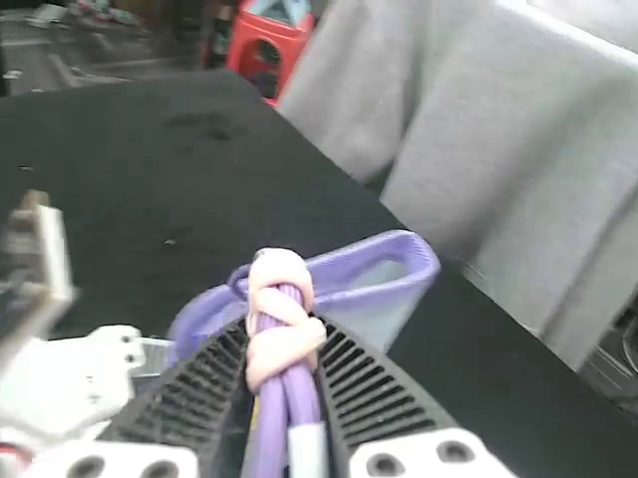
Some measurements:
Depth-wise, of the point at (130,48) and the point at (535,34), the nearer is the point at (535,34).
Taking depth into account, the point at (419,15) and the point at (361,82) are 10 cm apart.
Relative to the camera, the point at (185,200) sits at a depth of 47 cm.
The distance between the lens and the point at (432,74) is 56 cm.
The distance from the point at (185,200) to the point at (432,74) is 33 cm.
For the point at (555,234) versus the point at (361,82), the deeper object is the point at (361,82).
